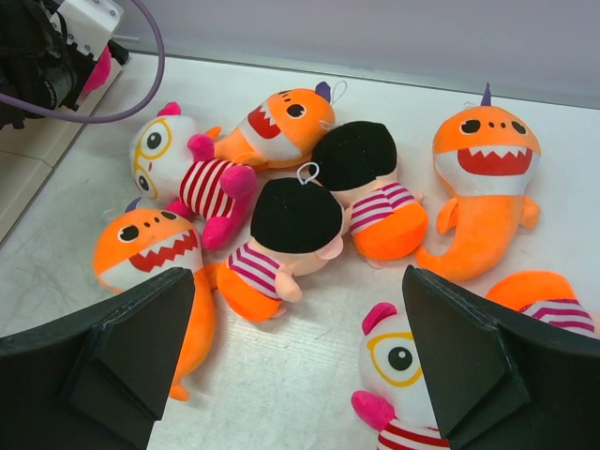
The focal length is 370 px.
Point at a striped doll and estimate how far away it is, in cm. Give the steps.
Location: (354, 157)
Opposite edges: (338, 127), (404, 256)
Size in the image = sqrt((404 - 338)^2 + (256 - 127)^2) = 145 px
True size: about 17.2 cm
Distance = focal length * true size / size in the image = 370 * 17.2 / 145 = 43.9 cm
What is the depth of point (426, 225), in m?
0.418
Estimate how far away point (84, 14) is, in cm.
42.7
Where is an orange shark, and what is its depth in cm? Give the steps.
Location: (486, 150)
Opposite edges: (471, 277), (497, 107)
Size in the image = sqrt((497 - 471)^2 + (277 - 107)^2) = 172 px
True size: about 19.7 cm
Distance = focal length * true size / size in the image = 370 * 19.7 / 172 = 42.4 cm
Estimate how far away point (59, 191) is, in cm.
57.7
